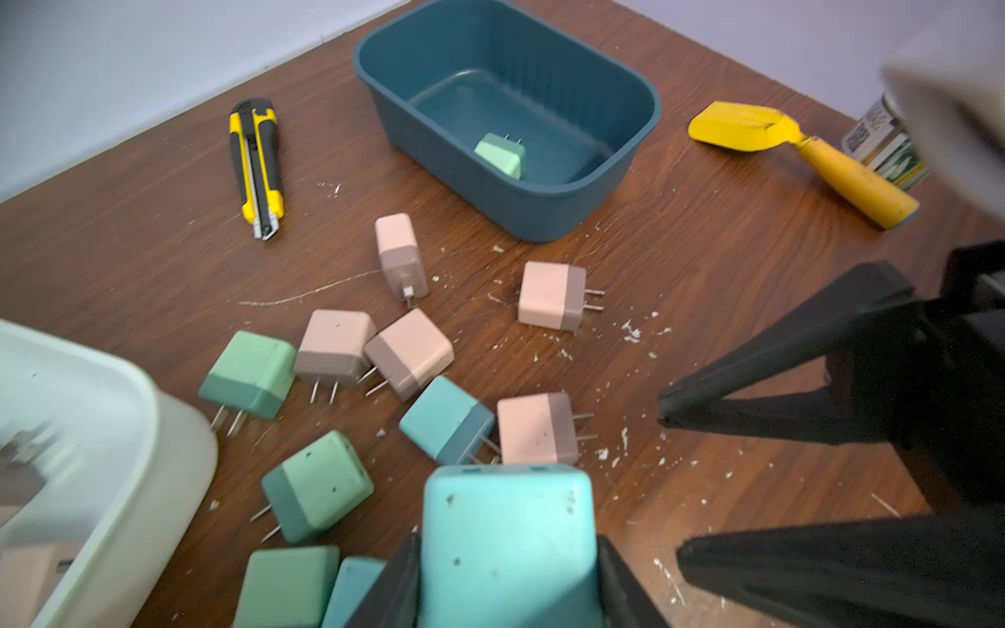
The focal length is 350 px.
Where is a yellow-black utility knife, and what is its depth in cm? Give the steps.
Location: (253, 116)
Endpoints: (235, 171), (278, 167)
Size in the image = sqrt((278 - 235)^2 + (171 - 167)^2) = 43 px
True size: about 3.7 cm
Depth = focal length * true size / size in the image = 350 * 3.7 / 43 = 30.1 cm
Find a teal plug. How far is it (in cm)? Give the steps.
Location: (319, 485)
Endpoints: (286, 460), (329, 527)
Size in the image = sqrt((329 - 286)^2 + (527 - 460)^2) = 80 px
True size: about 4.3 cm
Depth = focal length * true size / size in the image = 350 * 4.3 / 80 = 18.8 cm
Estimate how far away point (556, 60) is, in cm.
32.7
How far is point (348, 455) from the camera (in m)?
0.205
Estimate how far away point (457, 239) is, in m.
0.301
